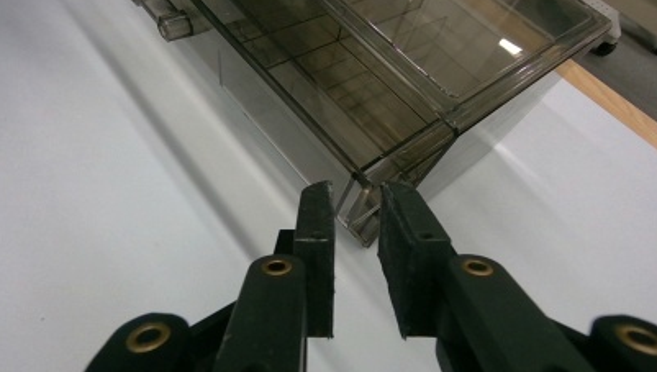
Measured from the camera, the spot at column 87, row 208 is 18.2 centimeters away.
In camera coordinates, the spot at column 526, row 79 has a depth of 13.7 centimeters.
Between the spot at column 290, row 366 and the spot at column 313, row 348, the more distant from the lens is the spot at column 313, row 348.
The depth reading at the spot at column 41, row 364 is 14.5 centimeters.
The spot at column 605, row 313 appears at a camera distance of 20.5 centimeters.
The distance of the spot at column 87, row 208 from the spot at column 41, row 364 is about 7.2 centimeters.
